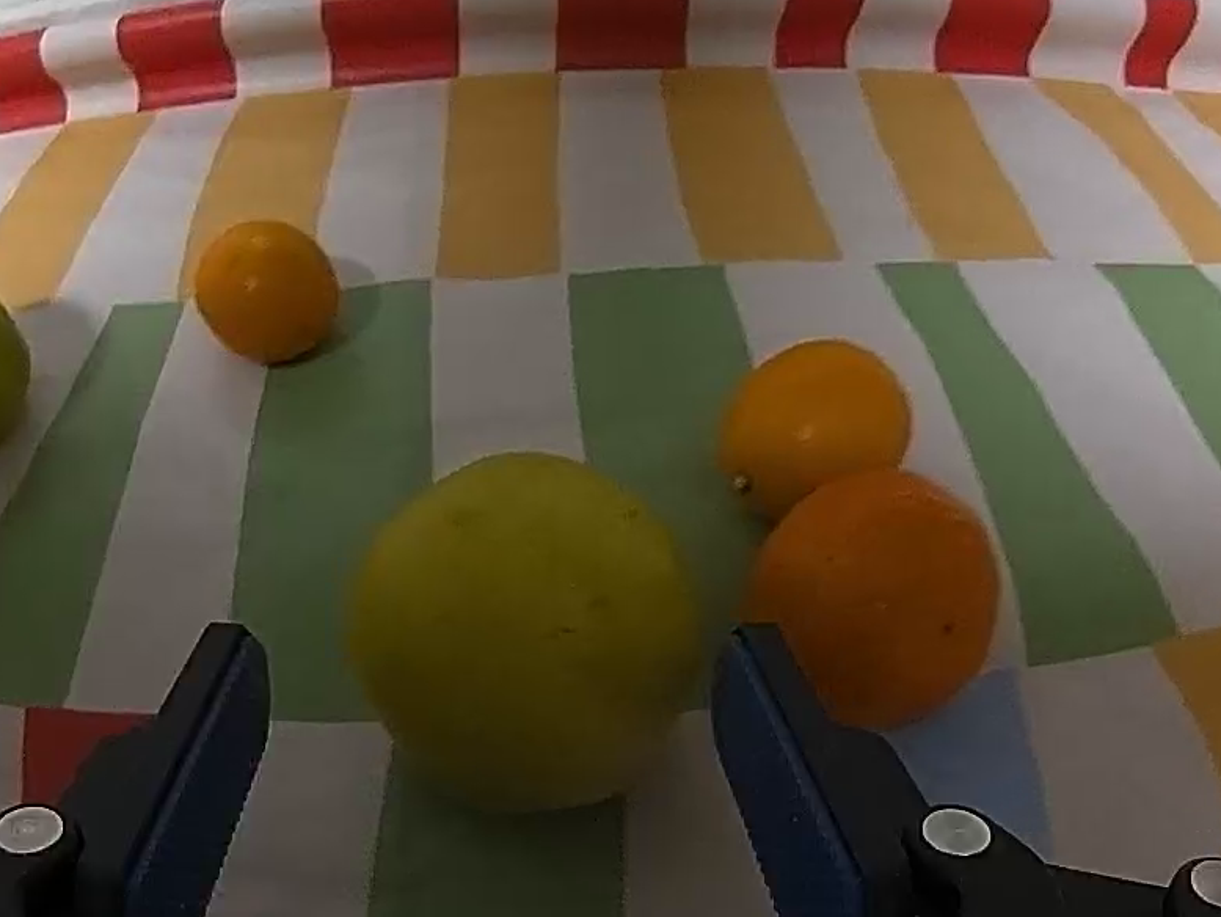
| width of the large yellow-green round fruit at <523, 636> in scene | 46 millimeters |
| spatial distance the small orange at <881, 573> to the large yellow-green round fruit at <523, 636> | 53 millimeters |
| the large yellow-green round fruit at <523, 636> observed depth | 118 millimeters |
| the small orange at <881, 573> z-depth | 129 millimeters |
